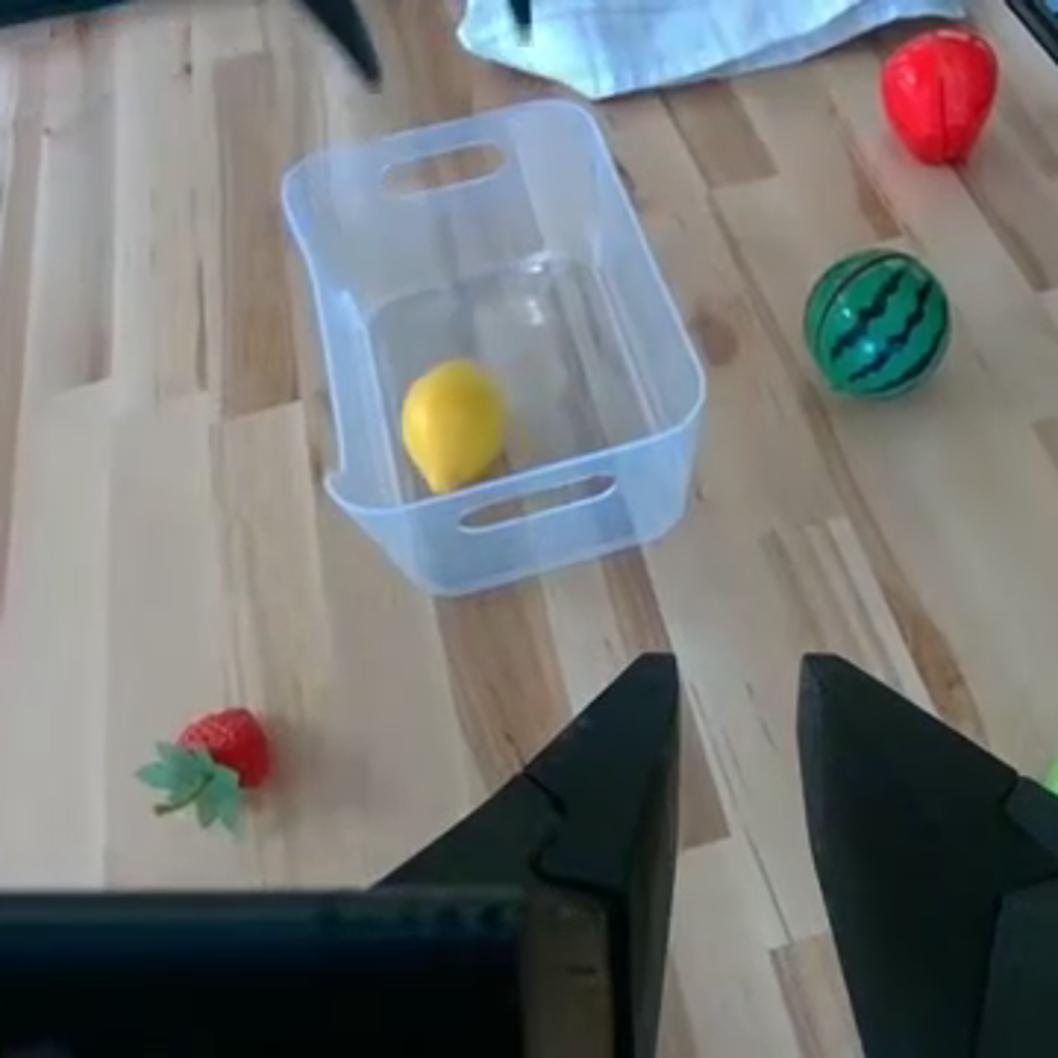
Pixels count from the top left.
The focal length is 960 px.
Prompt: If the picture were mirrored top-to-bottom, would the strawberry at (213, 765) then sit nearer the bottom edge than the lemon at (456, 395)?
Response: no

Prompt: If you subtract the horizontal image position of the lemon from that of the strawberry at (213, 765), measured from the left edge, is the result positive?
Response: no

Prompt: With scissors working up from the picture's bottom, which of the strawberry at (213, 765) or the lemon do they reach first?
Response: the strawberry

Prompt: If the camera image is displayed rotated a half-turn, which side, right or left, would the striped watermelon be on relative to the strawberry at (213, 765)?
Response: left

Prompt: If the lemon and the striped watermelon swapped places, on which side of the lemon would the striped watermelon then be in the image, left or right?
Response: left

